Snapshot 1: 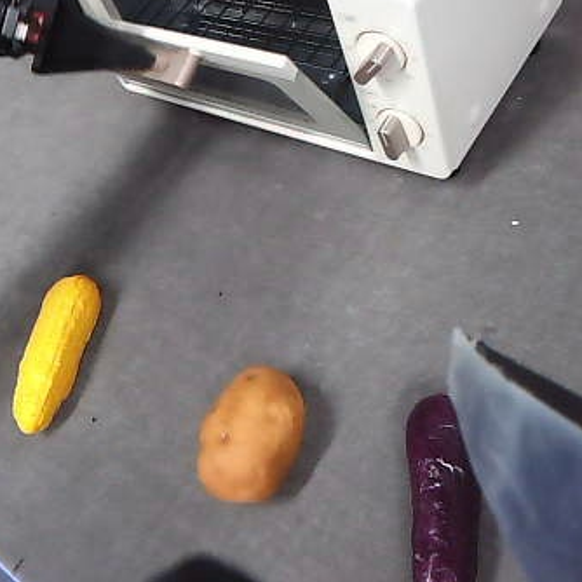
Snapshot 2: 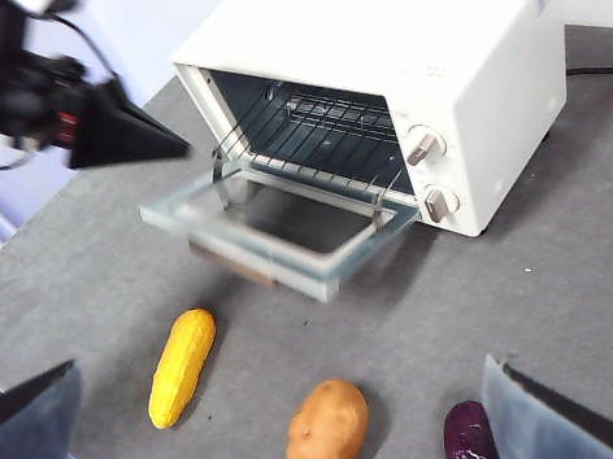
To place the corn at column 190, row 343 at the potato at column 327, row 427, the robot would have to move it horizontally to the right in the image.
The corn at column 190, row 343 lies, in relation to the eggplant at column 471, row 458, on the left side of it in the image.
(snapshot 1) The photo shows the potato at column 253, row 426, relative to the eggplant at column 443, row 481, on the left.
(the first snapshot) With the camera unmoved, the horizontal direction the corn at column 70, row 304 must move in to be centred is right.
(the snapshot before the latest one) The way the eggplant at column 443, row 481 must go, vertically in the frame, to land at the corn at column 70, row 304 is up.
